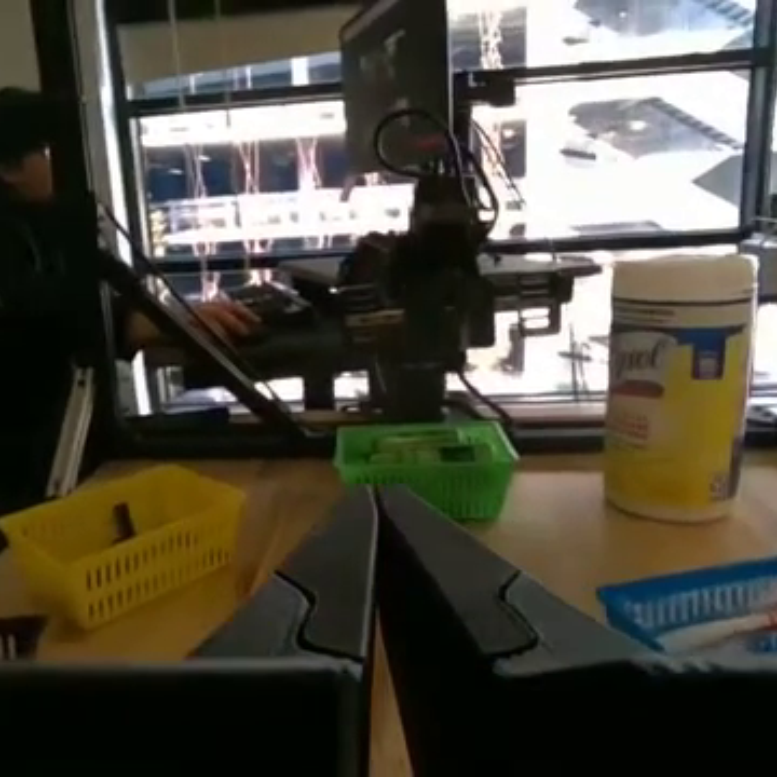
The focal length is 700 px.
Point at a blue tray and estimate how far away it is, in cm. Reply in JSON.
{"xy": [655, 605], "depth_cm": 36.9}
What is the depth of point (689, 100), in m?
3.25
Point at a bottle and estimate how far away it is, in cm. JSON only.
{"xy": [683, 294], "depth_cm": 52.3}
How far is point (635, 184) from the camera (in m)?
3.35
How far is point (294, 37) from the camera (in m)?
3.20
